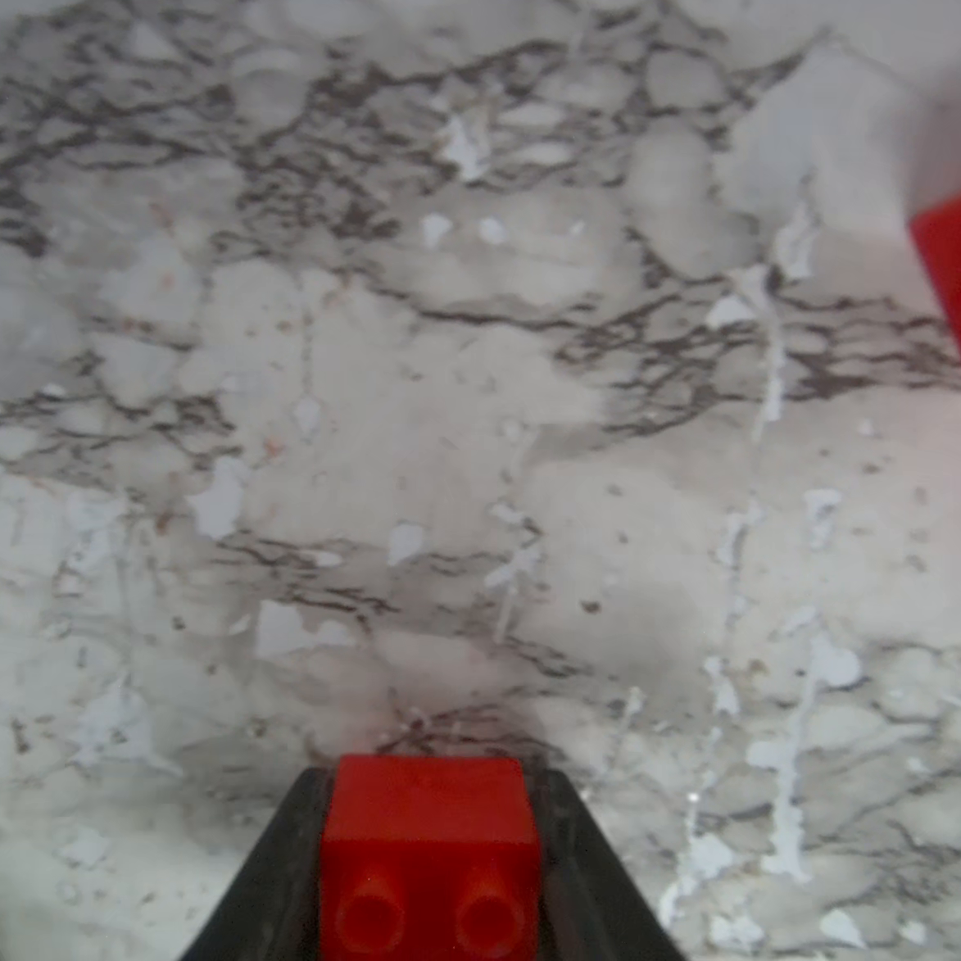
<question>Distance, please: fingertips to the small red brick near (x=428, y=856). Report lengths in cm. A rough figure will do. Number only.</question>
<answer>2</answer>
